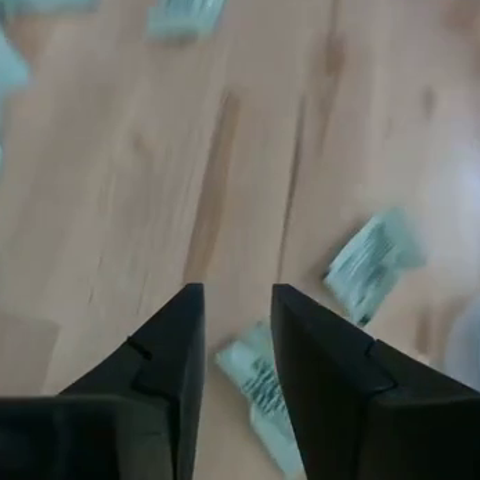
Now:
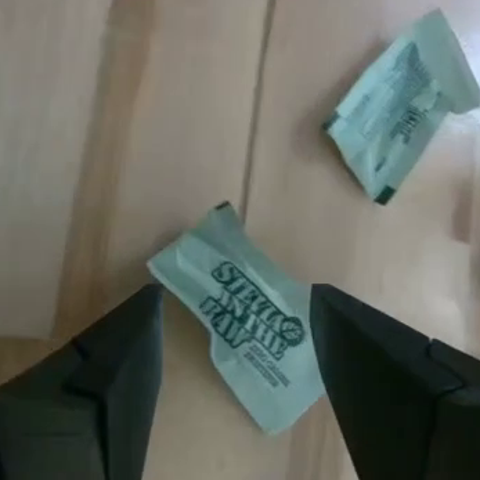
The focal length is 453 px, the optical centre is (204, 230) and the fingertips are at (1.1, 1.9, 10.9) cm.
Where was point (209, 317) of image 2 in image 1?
[249, 394]
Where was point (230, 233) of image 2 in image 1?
[263, 341]
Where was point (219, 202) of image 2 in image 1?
[256, 322]
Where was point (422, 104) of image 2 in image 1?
[386, 263]
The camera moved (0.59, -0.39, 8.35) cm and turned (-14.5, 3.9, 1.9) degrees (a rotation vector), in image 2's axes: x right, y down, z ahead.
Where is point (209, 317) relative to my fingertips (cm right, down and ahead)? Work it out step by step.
Match in image 1: (249, 394)
Lens distortion: small
With the camera's turn undone = (249, 394) rotated by (14.5, -3.9, -1.9) degrees = (219, 271)
Shift in y = 271 - 317 = -46 px
Pixels from centre = 271 - 230 = 41 px
Depth = (focal length * move down - pixels from centre * move ahead) / shift = (453 * (-0.39) - 41 * 8.35) / (-46) = (-176.67 - 342.35) / (-46) = -519.02 / (-46) = 11.3 cm
Right of the camera = (x - centre x) * depth / focal length = (209 - 204) * 11.3 / 453 = 0.1 cm
Down from the camera = (y - centre y) * depth / focal length = (317 - 230) * 11.3 / 453 = 2.2 cm
From the fingertips = (right, down, depth) - fingertips = (0.1, 2.2, 11.3) - (1.1, 1.9, 10.9) = (-1.0, 0.3, 0.4) cm
Is that point where the fingertips would close? yes
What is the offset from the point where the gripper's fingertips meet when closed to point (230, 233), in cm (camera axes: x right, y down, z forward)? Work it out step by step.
Match in image 1: (263, 341)
Lens distortion: small, but there's too little parallax to triangulate reliably
Depth ≈ 11.9 cm
Right of the camera = (x - centre x) * depth / focal length = (230 - 204) * 11.9 / 453 = 0.7 cm
Down from the camera = (y - centre y) * depth / focal length = (233 - 230) * 11.9 / 453 = 0.1 cm
From the fingertips = (right, down, depth) - fingertips = (0.7, 0.1, 11.9) - (1.1, 1.9, 10.9) = (-0.4, -1.8, 1.0) cm
Is that point where the fingertips would close? no
